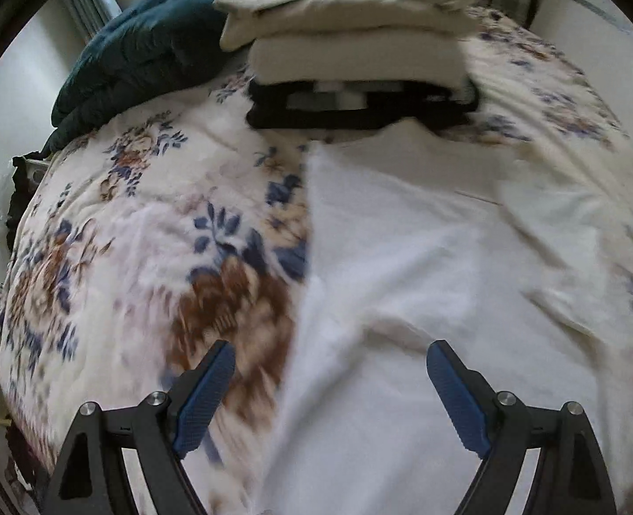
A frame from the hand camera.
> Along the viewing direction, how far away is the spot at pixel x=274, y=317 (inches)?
8.3 in.
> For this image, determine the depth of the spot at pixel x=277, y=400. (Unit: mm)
180 mm.
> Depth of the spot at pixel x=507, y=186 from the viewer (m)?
0.253 m.
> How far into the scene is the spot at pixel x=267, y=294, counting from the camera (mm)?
219 mm.
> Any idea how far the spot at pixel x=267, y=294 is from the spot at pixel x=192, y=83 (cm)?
44.2 cm.
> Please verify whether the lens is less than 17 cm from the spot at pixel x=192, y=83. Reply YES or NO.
NO.
